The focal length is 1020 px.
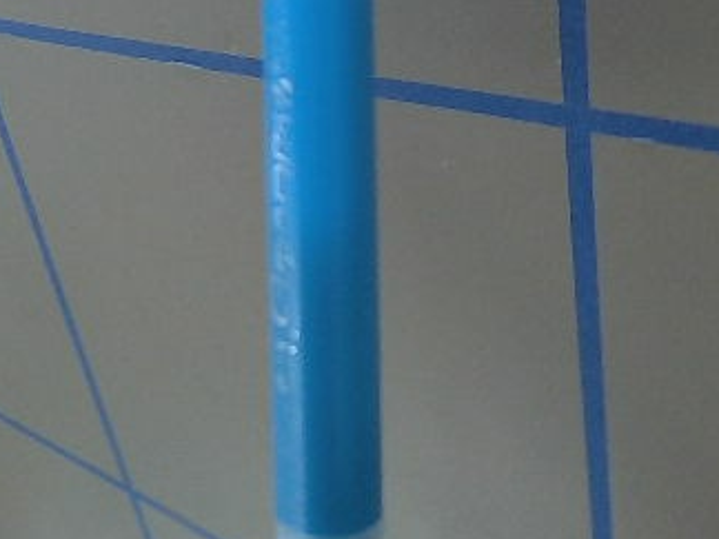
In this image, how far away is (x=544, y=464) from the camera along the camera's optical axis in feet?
1.655

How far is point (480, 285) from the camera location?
1.525 feet

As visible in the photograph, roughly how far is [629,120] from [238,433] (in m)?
0.372

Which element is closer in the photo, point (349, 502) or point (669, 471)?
point (349, 502)

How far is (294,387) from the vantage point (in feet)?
0.434

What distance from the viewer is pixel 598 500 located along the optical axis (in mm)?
496

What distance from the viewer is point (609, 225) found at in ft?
1.332

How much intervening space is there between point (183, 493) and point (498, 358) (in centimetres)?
36.0

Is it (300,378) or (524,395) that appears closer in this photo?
(300,378)

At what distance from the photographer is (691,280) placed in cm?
39.9

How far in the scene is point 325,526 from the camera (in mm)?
134

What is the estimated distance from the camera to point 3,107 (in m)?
0.631

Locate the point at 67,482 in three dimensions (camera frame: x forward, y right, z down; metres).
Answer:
(0.890, -0.254, 0.186)

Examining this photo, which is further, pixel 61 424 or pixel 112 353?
pixel 61 424

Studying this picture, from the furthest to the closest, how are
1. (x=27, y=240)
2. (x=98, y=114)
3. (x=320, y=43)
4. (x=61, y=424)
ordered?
(x=61, y=424) > (x=27, y=240) > (x=98, y=114) > (x=320, y=43)

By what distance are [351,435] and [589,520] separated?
0.400 m

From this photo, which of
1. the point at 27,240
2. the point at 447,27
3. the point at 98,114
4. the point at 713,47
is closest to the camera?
the point at 713,47

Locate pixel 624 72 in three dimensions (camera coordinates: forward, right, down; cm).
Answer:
(36.6, 9.2, -7.0)

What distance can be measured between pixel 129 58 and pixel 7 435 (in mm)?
516

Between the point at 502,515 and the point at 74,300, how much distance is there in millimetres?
334

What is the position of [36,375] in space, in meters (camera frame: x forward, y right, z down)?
(0.816, -0.260, 0.087)

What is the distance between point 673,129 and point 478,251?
112 millimetres

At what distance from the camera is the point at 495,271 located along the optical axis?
1.493 ft
